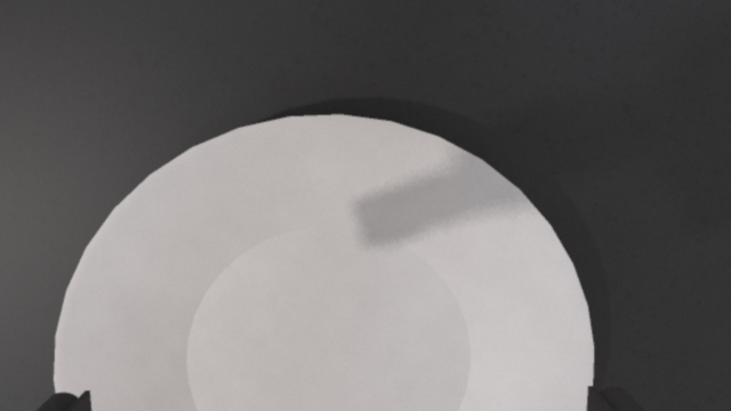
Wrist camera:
> Could you tell me how far apart the plate at (x=326, y=282) and the point at (x=625, y=167) really are?
approximately 11.8 centimetres
> The plate at (x=326, y=282): more than 30 centimetres from the lens or not?
no
> is the point at (x=611, y=138) further away than 50 centimetres from cam
no
